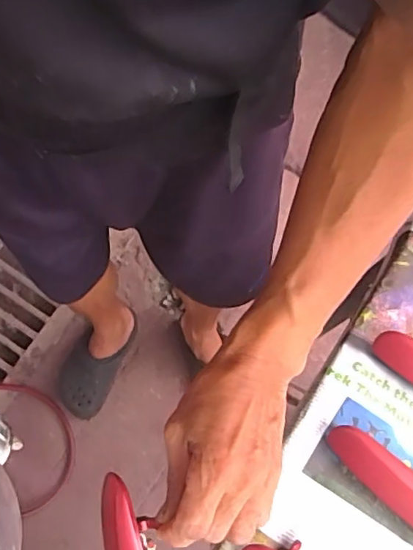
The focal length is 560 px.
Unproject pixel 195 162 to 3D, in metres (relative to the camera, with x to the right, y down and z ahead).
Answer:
(-0.011, -0.100, 0.532)

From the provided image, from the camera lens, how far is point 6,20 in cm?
29.9

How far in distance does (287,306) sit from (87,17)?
7.93 inches

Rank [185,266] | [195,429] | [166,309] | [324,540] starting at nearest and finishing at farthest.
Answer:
1. [195,429]
2. [324,540]
3. [185,266]
4. [166,309]

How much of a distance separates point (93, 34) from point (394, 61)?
16.6 centimetres

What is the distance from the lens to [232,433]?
35.4cm

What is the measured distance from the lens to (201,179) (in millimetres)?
555

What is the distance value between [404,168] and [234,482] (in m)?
0.21

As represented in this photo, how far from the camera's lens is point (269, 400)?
0.38m

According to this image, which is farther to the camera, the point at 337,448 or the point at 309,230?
the point at 337,448

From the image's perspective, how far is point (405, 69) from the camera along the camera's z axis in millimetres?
334

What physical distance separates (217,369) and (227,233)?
0.28 meters

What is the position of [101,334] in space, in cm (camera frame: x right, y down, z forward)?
(-22.2, 12.7, 116.1)

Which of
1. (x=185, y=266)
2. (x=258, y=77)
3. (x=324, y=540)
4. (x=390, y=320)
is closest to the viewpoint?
(x=258, y=77)

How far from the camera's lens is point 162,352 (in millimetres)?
1273

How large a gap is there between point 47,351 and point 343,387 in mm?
847

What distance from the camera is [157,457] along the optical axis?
1188 millimetres

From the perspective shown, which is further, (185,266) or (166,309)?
(166,309)

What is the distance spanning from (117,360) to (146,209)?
27.43 inches

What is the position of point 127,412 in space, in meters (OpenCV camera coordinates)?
(-0.179, 0.314, 1.232)

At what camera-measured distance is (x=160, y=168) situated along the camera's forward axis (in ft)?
1.75

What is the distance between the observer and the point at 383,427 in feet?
1.86

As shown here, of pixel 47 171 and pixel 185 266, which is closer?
pixel 47 171
